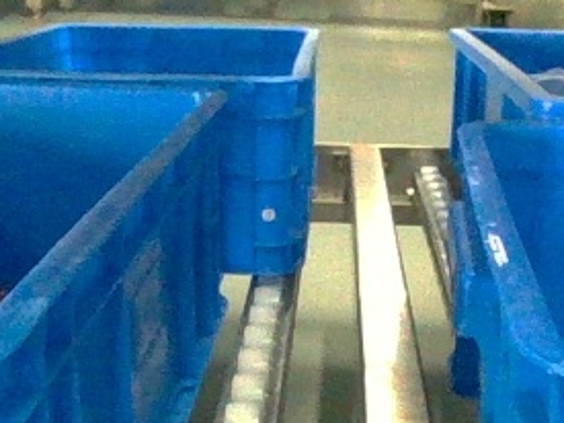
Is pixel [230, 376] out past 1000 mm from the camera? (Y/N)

N

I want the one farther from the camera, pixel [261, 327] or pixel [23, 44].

pixel [23, 44]

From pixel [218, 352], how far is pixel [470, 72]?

420 mm

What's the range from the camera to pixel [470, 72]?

853 mm

